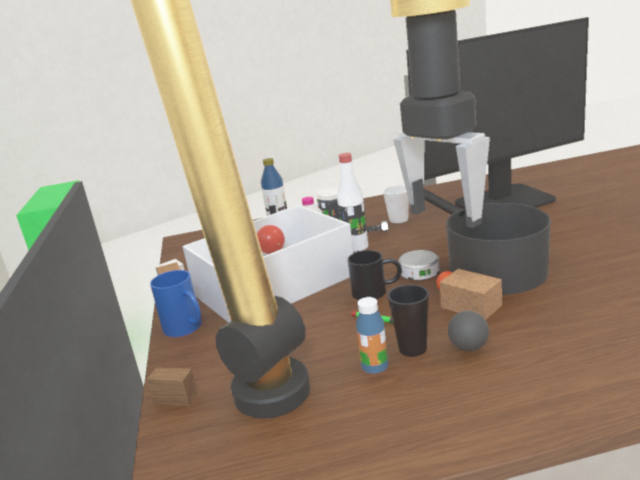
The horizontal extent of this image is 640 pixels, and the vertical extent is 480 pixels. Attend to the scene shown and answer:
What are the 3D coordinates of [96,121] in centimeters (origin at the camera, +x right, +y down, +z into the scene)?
(-152.9, -81.1, 407.9)

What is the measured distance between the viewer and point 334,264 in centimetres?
127.0

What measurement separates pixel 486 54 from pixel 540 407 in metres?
0.90

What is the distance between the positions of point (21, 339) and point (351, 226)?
731 millimetres

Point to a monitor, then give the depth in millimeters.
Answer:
(519, 102), 1500 millimeters

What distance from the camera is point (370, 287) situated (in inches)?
46.59

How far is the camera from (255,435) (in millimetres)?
872

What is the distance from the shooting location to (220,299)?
3.893ft

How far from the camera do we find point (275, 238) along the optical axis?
1290 millimetres

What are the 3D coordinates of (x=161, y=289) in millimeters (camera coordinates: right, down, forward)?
(-299, 94, 1126)

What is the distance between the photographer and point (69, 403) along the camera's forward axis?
1149mm

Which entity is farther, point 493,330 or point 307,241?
point 307,241

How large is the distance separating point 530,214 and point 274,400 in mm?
680

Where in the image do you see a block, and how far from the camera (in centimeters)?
(172, 386), 94.9 centimeters

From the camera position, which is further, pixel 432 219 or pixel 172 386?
pixel 432 219

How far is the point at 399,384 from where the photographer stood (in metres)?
0.94

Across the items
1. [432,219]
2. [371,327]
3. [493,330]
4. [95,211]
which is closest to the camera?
[371,327]

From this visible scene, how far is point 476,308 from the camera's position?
1073 millimetres

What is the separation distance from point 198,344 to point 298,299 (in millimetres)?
228
